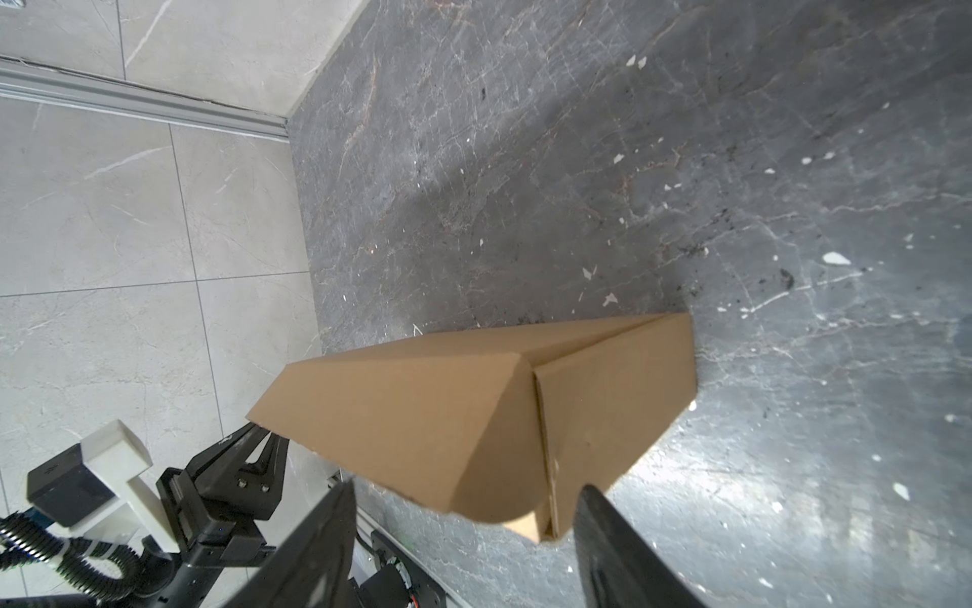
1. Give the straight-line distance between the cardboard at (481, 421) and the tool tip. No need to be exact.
The fingertips are 0.02 meters from the cardboard at (481, 421).
